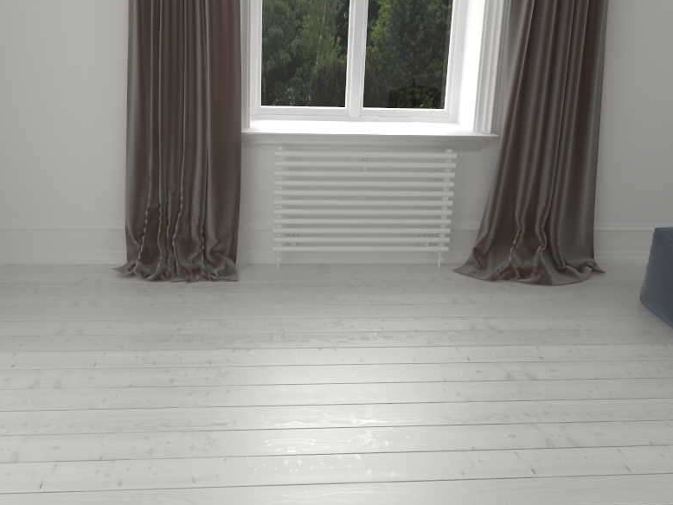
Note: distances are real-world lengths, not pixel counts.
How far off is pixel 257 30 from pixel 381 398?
6.88ft

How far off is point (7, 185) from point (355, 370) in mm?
1974

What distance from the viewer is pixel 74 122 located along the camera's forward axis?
355 centimetres

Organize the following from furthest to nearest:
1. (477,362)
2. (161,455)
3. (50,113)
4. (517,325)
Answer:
(50,113)
(517,325)
(477,362)
(161,455)

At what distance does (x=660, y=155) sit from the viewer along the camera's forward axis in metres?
3.98

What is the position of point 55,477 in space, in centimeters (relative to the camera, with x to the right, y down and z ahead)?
(-78, 62, 211)

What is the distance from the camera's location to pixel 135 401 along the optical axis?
2520 mm

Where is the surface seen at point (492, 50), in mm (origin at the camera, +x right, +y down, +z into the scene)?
(753, -975, 3705)

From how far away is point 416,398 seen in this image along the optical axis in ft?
8.64

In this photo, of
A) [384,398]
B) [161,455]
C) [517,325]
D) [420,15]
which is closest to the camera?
[161,455]

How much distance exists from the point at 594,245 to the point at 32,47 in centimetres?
296

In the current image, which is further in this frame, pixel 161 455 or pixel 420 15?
pixel 420 15

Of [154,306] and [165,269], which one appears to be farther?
[165,269]

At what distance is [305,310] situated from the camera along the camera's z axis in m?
3.31

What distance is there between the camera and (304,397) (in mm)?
2602

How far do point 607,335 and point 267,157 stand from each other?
1738mm

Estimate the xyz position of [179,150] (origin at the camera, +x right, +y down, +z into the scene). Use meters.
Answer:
(-0.73, -0.48, 3.54)

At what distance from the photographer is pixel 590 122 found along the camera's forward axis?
12.3 feet

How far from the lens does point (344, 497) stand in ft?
6.87

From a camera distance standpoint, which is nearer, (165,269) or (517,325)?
(517,325)

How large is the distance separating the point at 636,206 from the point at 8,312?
3105 mm

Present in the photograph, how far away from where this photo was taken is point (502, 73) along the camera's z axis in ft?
12.3

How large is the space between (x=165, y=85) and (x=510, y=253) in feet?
6.01
